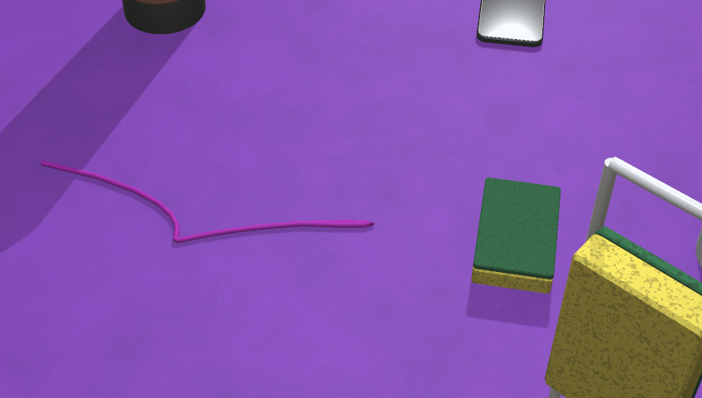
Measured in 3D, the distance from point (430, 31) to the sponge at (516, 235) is 31 cm.
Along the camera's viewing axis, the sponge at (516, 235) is 97 cm out.
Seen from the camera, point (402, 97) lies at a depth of 113 cm.
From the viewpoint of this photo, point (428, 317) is 95 cm away.
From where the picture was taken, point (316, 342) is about 93 cm away.
